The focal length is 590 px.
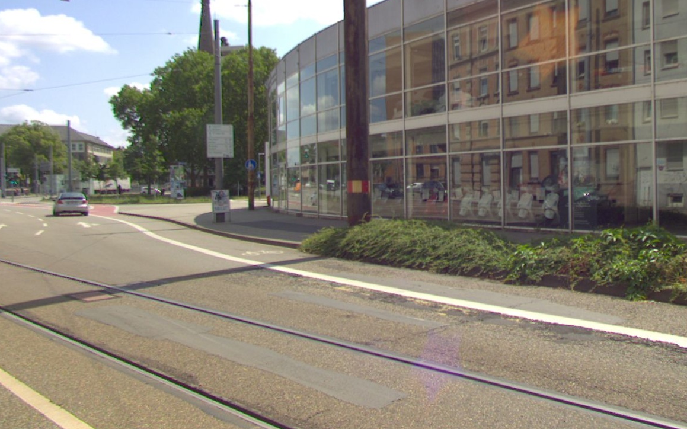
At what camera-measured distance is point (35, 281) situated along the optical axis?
10.2m

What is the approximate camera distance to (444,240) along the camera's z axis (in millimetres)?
10233

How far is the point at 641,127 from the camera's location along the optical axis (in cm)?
1269

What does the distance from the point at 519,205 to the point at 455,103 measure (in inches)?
148

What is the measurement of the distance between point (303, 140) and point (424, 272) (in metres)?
15.6

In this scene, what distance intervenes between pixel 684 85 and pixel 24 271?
1283 centimetres

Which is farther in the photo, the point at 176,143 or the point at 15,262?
the point at 176,143

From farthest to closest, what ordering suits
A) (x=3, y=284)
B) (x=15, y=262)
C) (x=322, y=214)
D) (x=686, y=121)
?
1. (x=322, y=214)
2. (x=15, y=262)
3. (x=686, y=121)
4. (x=3, y=284)

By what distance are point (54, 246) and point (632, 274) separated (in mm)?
14620

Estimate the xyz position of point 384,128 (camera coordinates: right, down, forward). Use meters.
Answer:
(1.36, -2.69, 18.85)

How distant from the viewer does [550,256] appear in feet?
27.3

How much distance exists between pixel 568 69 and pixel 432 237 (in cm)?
564

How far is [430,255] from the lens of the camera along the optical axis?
10147mm

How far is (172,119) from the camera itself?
252 feet

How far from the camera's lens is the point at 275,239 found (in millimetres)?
16197

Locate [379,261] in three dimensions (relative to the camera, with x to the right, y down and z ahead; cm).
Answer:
(68, 83, 1089)

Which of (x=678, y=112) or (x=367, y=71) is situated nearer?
(x=678, y=112)

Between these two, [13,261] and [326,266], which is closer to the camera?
[326,266]

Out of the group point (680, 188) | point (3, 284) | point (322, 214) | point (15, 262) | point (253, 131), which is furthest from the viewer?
point (253, 131)

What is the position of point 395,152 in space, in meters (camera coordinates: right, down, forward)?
(2.03, -2.33, 22.73)

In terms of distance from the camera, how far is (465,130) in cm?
1681

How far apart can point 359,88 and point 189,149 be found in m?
57.3

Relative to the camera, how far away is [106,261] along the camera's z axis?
497 inches
